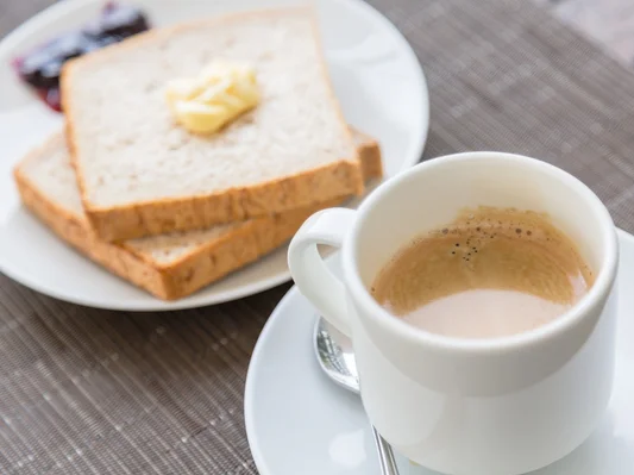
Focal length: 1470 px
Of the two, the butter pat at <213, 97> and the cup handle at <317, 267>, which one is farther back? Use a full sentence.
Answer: Depth comparison of the butter pat at <213, 97> and the cup handle at <317, 267>: the farther is the butter pat.
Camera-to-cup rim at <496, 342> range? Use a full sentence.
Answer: Seen from the camera, the cup rim at <496, 342> lies at a depth of 0.370 m.
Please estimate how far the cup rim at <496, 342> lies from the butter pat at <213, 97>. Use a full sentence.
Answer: A string stretched from the cup rim at <496, 342> to the butter pat at <213, 97> would measure 0.220 m.
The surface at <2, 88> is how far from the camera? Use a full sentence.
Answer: The distance from the camera to the surface at <2, 88> is 0.610 m.
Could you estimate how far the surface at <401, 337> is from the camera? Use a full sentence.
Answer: Seen from the camera, the surface at <401, 337> lies at a depth of 0.378 m.
